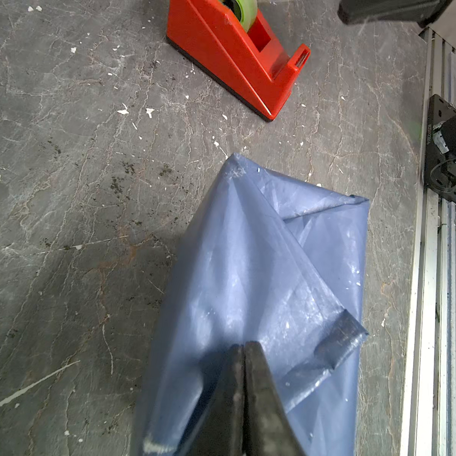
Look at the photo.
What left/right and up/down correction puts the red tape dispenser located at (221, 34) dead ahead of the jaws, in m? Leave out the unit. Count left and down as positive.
0.023, -0.127
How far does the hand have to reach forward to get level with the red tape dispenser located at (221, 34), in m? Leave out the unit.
0.248
